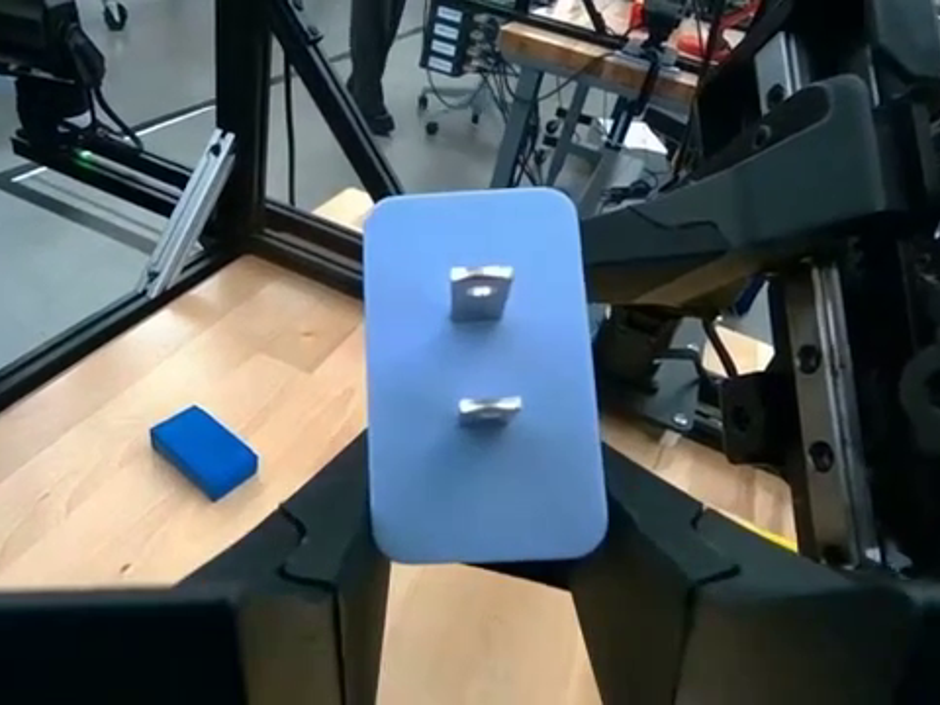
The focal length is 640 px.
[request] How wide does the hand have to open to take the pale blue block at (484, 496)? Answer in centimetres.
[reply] I'd estimate 2.8 centimetres.
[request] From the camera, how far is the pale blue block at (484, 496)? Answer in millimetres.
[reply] Maybe 77 millimetres.
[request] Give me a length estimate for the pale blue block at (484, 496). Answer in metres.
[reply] 0.047 metres end to end.
